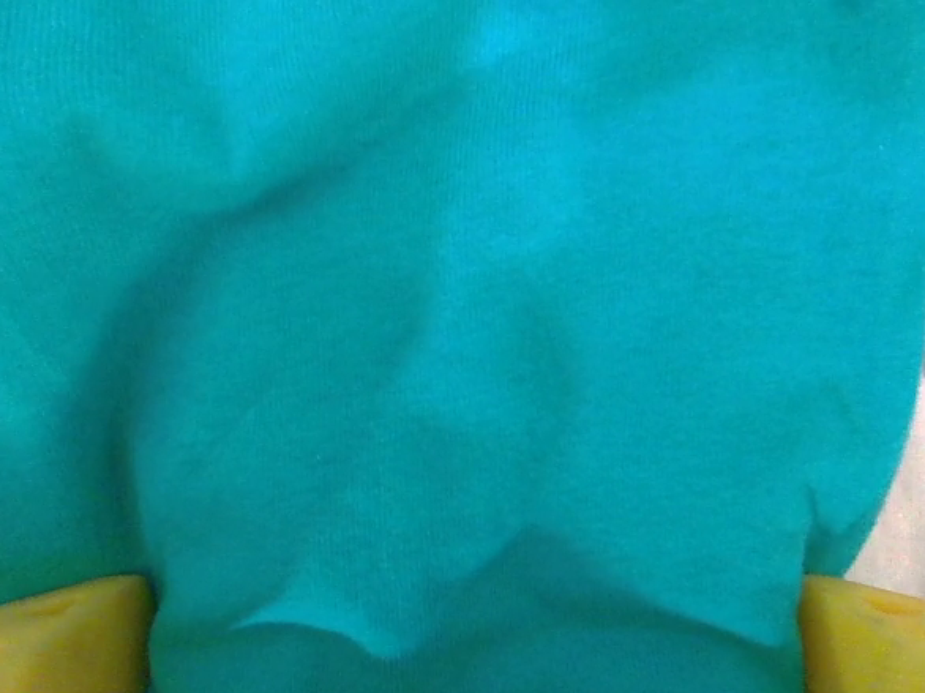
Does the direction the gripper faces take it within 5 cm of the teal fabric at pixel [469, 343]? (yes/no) Yes
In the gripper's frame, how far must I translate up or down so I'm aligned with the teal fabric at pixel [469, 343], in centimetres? Up by 4 cm
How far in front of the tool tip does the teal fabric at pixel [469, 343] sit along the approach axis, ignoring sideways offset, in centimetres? About 2 cm
